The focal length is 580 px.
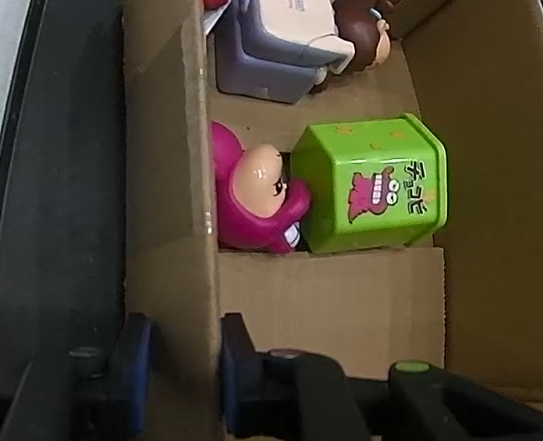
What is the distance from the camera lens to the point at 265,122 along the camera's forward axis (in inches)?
9.80

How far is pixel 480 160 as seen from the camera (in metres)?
0.25

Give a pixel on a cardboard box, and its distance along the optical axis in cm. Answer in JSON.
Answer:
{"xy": [170, 106], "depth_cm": 15.0}

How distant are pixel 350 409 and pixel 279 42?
0.16m

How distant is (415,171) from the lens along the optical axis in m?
0.22

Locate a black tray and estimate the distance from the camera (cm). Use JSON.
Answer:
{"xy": [37, 106], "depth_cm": 21.8}

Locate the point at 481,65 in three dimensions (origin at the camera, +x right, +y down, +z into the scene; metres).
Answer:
(0.098, -0.068, 0.246)

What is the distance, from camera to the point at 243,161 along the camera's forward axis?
207mm

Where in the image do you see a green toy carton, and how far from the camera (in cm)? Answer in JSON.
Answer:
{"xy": [373, 184], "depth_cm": 21.6}

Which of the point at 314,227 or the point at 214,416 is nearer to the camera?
the point at 214,416

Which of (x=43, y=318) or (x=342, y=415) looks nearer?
(x=342, y=415)

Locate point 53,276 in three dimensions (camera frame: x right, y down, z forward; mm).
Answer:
(-83, 22, 209)

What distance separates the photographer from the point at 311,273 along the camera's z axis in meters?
0.24

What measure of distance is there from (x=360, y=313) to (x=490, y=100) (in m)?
0.11

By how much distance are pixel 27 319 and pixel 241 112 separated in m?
0.12

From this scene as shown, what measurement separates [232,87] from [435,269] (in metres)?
0.12

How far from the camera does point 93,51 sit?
233mm

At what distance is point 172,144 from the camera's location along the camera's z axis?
0.485 ft

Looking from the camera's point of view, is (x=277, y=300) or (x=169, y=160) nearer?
(x=169, y=160)

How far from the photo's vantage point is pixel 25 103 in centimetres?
21.5
